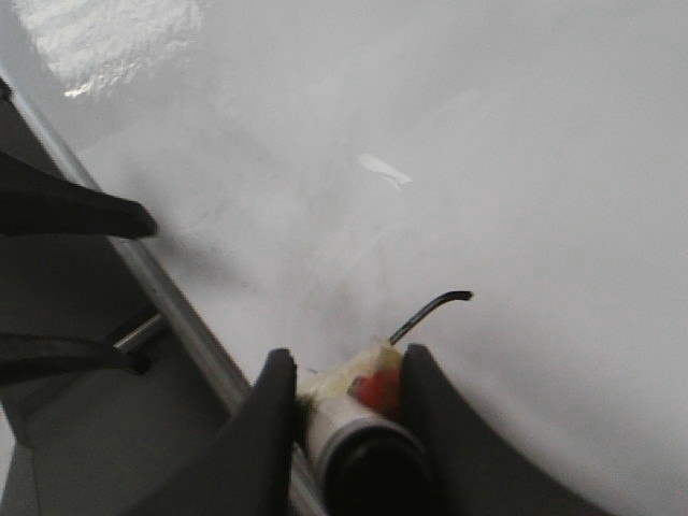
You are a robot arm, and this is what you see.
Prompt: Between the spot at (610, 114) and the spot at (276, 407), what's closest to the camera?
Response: The spot at (276, 407) is nearer.

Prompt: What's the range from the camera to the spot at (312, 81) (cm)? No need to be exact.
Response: Looks like 24 centimetres.

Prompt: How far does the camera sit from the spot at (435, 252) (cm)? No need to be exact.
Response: I'd say 20 centimetres.

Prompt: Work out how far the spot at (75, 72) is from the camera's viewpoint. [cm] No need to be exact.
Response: Depth: 42 centimetres.

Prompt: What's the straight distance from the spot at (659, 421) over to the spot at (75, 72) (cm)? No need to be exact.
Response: Roughly 44 centimetres in a straight line.

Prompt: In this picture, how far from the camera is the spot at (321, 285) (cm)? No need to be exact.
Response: 24 centimetres or so.

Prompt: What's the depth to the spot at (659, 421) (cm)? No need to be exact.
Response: About 15 centimetres.

